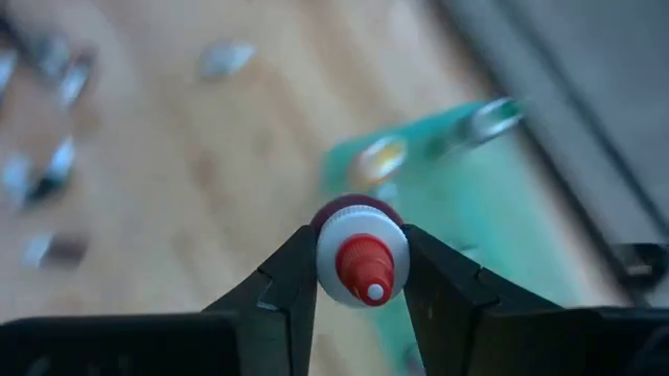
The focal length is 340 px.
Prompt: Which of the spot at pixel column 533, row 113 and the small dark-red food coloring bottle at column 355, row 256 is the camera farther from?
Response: the spot at pixel column 533, row 113

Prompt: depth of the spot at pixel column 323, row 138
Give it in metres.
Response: 0.375 metres

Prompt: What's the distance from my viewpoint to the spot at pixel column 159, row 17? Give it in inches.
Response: 14.6 inches

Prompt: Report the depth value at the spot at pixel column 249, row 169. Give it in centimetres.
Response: 35.4 centimetres

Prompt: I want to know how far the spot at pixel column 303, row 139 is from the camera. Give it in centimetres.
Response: 37.0 centimetres

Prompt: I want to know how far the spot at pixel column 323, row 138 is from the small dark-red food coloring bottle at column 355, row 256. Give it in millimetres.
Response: 299 millimetres

